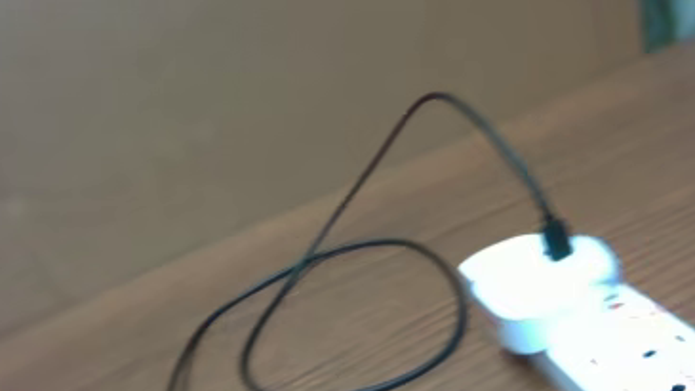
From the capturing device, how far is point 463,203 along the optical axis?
524 mm

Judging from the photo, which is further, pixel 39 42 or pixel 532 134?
pixel 532 134

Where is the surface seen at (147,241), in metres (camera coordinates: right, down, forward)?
(-0.199, 0.046, 0.610)

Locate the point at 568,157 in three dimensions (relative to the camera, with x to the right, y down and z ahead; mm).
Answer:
(190, -33, 534)

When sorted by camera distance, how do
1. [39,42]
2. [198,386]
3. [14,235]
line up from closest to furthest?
[198,386] → [39,42] → [14,235]

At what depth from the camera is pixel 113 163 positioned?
0.580m

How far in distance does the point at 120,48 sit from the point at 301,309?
28.9cm

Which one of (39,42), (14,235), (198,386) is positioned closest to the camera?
(198,386)

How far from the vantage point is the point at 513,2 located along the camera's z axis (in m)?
0.630

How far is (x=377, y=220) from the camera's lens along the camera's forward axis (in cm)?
54.6

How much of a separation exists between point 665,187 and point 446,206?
0.166 metres

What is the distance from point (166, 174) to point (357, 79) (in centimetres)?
20.7

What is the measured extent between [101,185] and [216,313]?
187 millimetres

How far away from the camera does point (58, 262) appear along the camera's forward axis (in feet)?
1.953

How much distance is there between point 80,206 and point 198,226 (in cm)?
11.2

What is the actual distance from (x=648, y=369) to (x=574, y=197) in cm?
21.4

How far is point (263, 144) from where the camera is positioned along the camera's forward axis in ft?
2.000

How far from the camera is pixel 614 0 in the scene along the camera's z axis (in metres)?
0.658

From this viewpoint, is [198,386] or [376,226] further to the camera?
[376,226]

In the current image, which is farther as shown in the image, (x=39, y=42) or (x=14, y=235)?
(x=14, y=235)

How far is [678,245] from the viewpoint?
385 mm

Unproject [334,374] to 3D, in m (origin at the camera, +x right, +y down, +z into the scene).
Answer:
(-0.008, 0.113, 0.386)

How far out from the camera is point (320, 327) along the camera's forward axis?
0.434m
